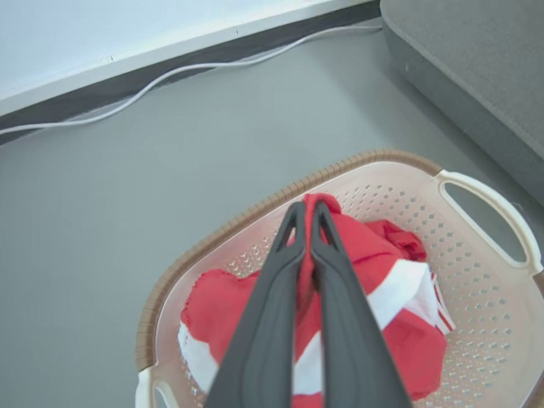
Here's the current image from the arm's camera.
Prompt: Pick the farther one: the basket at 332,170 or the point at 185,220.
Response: the point at 185,220

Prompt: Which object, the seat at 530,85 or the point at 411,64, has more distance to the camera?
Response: the point at 411,64

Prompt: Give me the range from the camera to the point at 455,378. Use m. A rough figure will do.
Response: approximately 0.22 m

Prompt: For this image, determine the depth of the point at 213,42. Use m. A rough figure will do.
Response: approximately 0.43 m

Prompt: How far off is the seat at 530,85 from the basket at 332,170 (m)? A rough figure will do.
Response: approximately 0.24 m

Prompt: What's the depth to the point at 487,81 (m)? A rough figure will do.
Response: approximately 0.29 m

